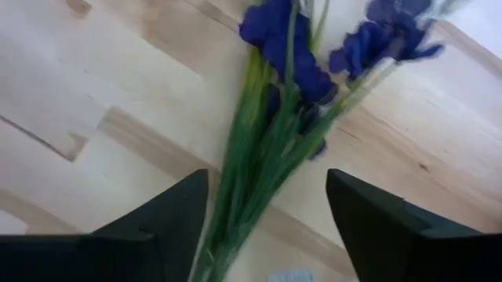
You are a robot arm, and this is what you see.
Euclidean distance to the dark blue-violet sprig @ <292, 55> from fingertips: 66 millimetres
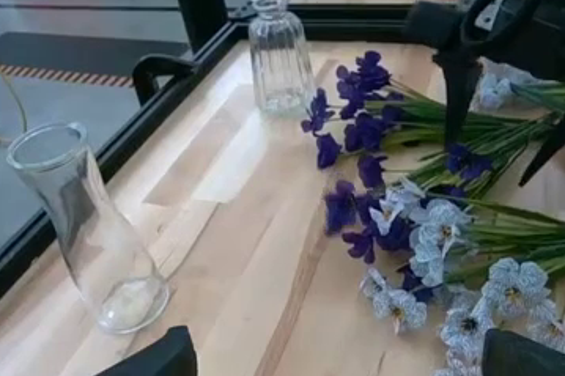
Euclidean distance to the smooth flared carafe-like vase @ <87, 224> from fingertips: 249 millimetres
